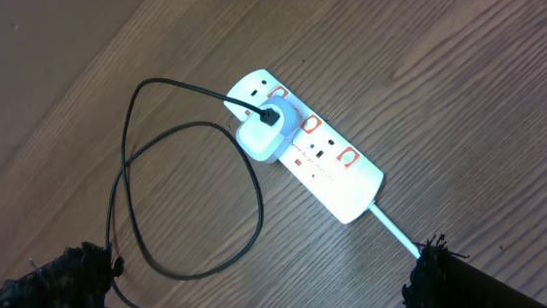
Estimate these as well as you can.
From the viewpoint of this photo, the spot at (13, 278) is 19in away.
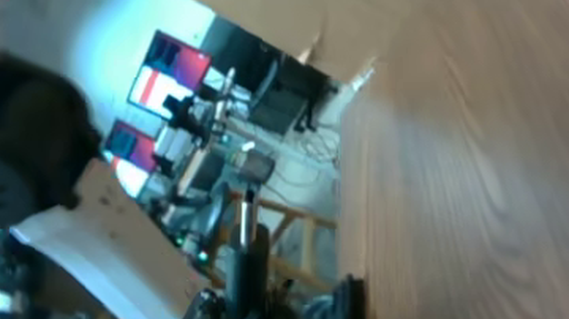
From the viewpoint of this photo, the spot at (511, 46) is 21in away.
